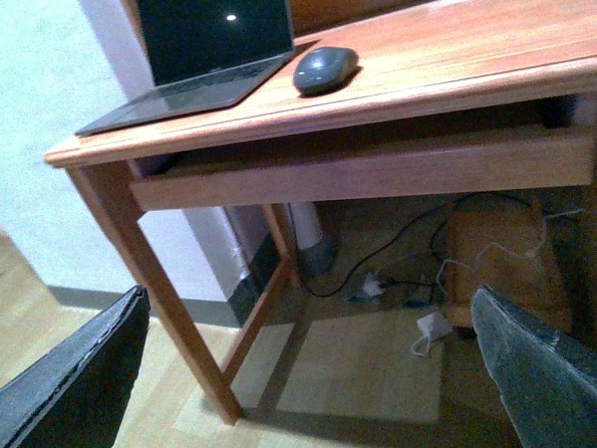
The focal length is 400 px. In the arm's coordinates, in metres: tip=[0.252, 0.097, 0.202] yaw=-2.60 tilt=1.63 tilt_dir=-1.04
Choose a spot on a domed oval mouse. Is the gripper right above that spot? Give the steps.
Domed oval mouse: pixel (325, 69)
Going straight down, the gripper lands at: (348, 412)
Gap right in the picture ≈ 0.040 m, after correcting for the viewing angle (in raw pixels, the point is left of the landing spot)
Gap up in the picture ≈ 0.328 m
Picture right, in the arm's axes = (cos(yaw), sin(yaw)) = (cos(-2.60), sin(-2.60)) = (-0.857, -0.516)
Picture up, in the arm's axes = (-sin(yaw), cos(yaw)) = (0.516, -0.857)
Move = gap right * picture right + gap up * picture up = 0.040 * (-0.857, -0.516) + 0.328 * (0.516, -0.857) = (0.135, -0.302) m
Target = tip + move = (0.252, 0.097) + (0.135, -0.302) = (0.387, -0.205) m
Length of the move = sqrt(0.135^2 + (-0.302)^2) = 0.331 m
Lined up (within 0.02 m)? 0.331 >= 0.02, so no
